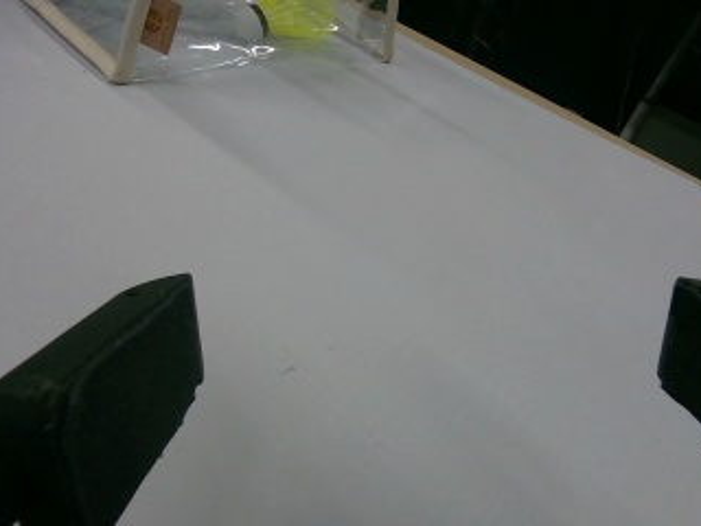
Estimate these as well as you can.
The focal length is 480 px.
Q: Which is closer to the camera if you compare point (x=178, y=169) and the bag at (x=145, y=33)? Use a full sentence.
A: Of point (x=178, y=169) and the bag at (x=145, y=33), nearest the camera position is point (x=178, y=169).
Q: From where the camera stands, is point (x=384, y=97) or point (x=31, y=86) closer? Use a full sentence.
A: Of point (x=384, y=97) and point (x=31, y=86), the shallower in depth is point (x=31, y=86).
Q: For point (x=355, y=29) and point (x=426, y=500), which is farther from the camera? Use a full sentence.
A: When point (x=355, y=29) and point (x=426, y=500) are compared by camera distance, the farther is point (x=355, y=29).
